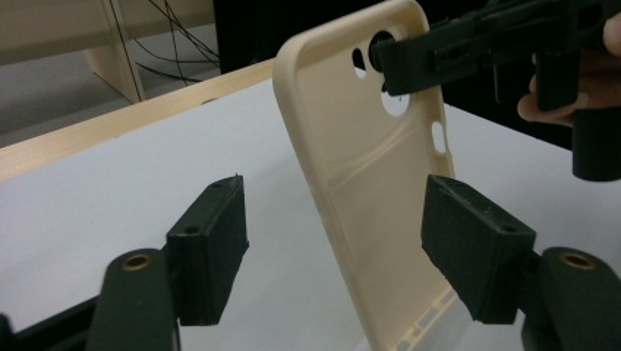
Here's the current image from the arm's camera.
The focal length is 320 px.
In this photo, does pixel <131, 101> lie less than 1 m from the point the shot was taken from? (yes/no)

No.

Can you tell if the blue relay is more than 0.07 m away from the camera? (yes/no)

I can't find the blue relay in this picture.

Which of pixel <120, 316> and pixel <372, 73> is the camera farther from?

Pixel <372, 73>.

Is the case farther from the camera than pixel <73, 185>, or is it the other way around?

I'd go with pixel <73, 185>.

